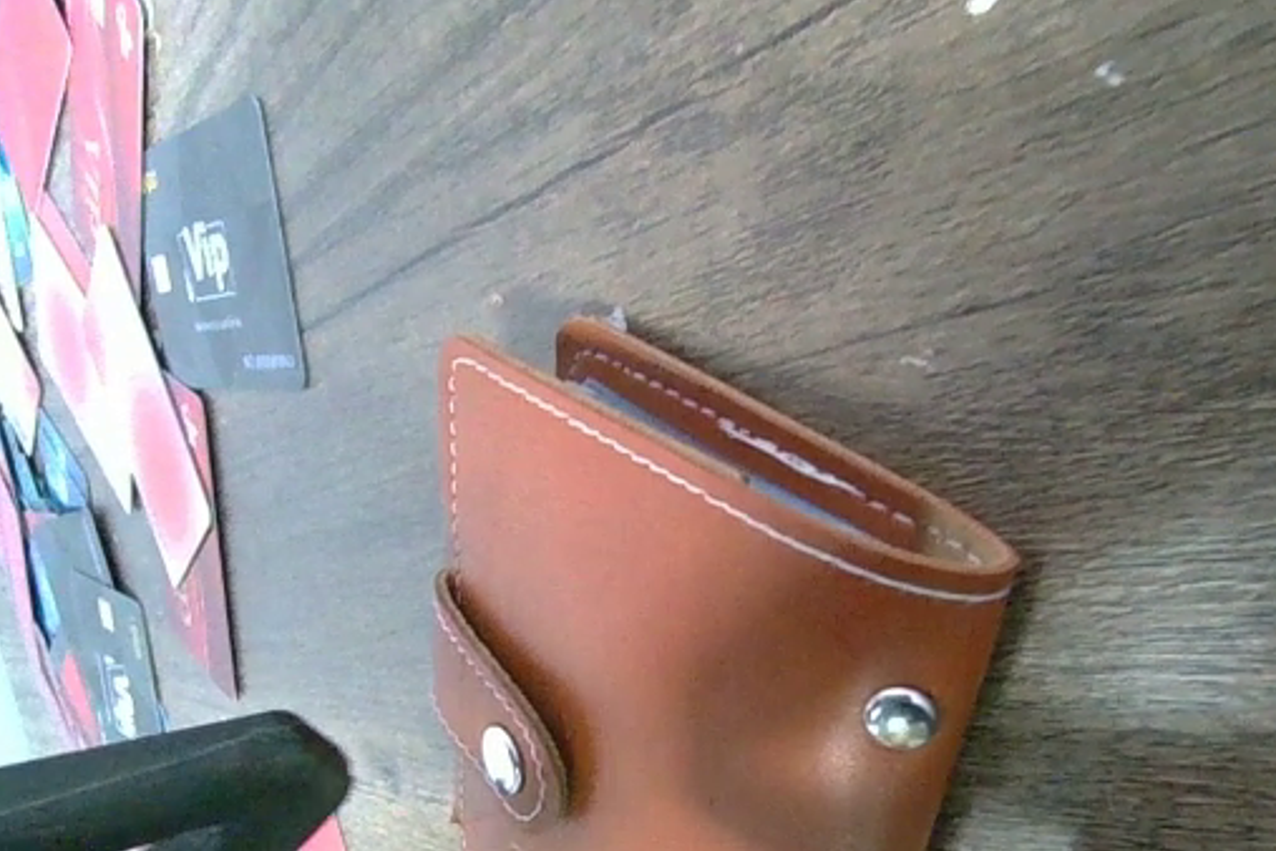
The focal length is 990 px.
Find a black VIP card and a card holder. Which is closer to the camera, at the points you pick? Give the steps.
Black VIP card: at (217, 273), depth ≈ 21.2 cm
Card holder: at (716, 635), depth ≈ 10.0 cm
Depths: 10.0 < 21.2
Closer to the camera: card holder
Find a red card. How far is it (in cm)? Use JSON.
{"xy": [104, 13], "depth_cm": 22.3}
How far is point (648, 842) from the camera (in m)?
0.119
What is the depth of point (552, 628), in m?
0.123
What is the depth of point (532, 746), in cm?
12.7
